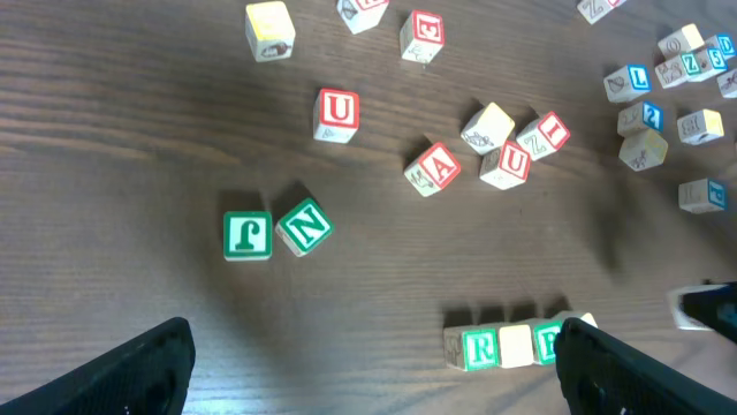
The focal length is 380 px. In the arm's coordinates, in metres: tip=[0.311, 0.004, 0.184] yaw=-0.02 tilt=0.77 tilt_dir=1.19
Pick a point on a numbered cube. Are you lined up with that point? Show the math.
Numbered cube: at (423, 30)
Where the gripper would land if it went straight down: (282, 315)
Offset right in the image ≈ 0.100 m
Offset up in the image ≈ 0.243 m
Image right, in the arm's axes = (cos(yaw), sin(yaw)) = (cos(-0.02), sin(-0.02)) = (1.000, -0.020)
Image up, in the arm's axes = (-sin(yaw), cos(yaw)) = (0.020, 1.000)
Move = offset right * image right + offset up * image up = 0.100 * (1.000, -0.020) + 0.243 * (0.020, 1.000) = (0.105, 0.241) m
Goal = tip + move = (0.311, 0.004) + (0.105, 0.241) = (0.416, 0.245) m
Length of the move = sqrt(0.105^2 + 0.241^2) = 0.263 m
Lined up (within 0.02 m)? 0.263 >= 0.02, so no
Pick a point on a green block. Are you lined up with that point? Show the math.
Green block: at (247, 225)
Where the gripper would land if it went straight down: (282, 315)
Offset right in the image ≈ -0.030 m
Offset up in the image ≈ 0.058 m
Image right, in the arm's axes = (cos(yaw), sin(yaw)) = (cos(-0.02), sin(-0.02)) = (1.000, -0.020)
Image up, in the arm's axes = (-sin(yaw), cos(yaw)) = (0.020, 1.000)
Move = offset right * image right + offset up * image up = -0.030 * (1.000, -0.020) + 0.058 * (0.020, 1.000) = (-0.029, 0.059) m
Goal = tip + move = (0.311, 0.004) + (-0.029, 0.059) = (0.282, 0.063) m
Length of the move = sqrt((-0.029)^2 + 0.059^2) = 0.066 m
Lined up (within 0.02 m)? 0.066 >= 0.02, so no
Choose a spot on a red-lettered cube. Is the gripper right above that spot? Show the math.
Red-lettered cube: at (336, 117)
Where the gripper would land if it went straight down: (282, 315)
Offset right in the image ≈ 0.027 m
Offset up in the image ≈ 0.147 m
Image right, in the arm's axes = (cos(yaw), sin(yaw)) = (cos(-0.02), sin(-0.02)) = (1.000, -0.020)
Image up, in the arm's axes = (-sin(yaw), cos(yaw)) = (0.020, 1.000)
Move = offset right * image right + offset up * image up = 0.027 * (1.000, -0.020) + 0.147 * (0.020, 1.000) = (0.030, 0.146) m
Goal = tip + move = (0.311, 0.004) + (0.030, 0.146) = (0.341, 0.150) m
Length of the move = sqrt(0.030^2 + 0.146^2) = 0.149 m
Lined up (within 0.02 m)? 0.149 >= 0.02, so no
